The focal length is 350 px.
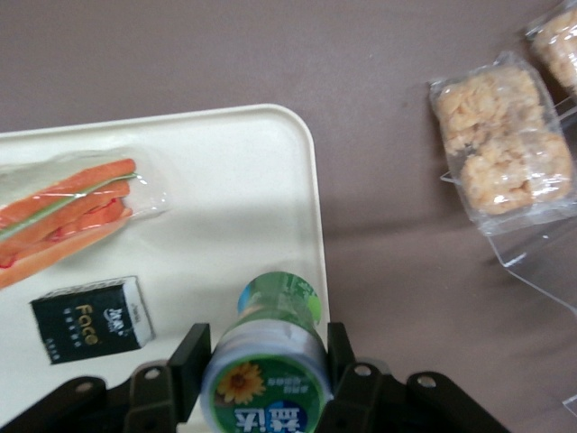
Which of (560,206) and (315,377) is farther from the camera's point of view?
(560,206)

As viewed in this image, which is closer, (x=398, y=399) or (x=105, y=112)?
(x=398, y=399)

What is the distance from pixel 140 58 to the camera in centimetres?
25.5

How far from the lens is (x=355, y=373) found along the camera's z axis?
10.3 cm

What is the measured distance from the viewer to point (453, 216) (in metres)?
0.276

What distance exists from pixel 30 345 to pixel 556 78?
18.02 inches

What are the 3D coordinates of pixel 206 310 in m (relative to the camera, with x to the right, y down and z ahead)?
(-0.071, 0.077, 0.286)

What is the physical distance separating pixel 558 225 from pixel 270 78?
25.5cm

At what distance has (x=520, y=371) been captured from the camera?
11.81 inches

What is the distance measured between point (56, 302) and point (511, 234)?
1.161 feet

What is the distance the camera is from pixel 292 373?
0.434 ft

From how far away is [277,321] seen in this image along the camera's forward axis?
14.6 centimetres

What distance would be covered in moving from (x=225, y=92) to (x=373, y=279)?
18.8cm

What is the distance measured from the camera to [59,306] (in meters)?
0.253

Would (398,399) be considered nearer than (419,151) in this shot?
Yes

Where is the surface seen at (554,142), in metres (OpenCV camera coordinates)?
(0.165, -0.047, 0.216)

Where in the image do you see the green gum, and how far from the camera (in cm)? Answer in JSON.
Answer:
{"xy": [267, 362], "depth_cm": 13.2}

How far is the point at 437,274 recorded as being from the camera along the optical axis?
0.285 metres
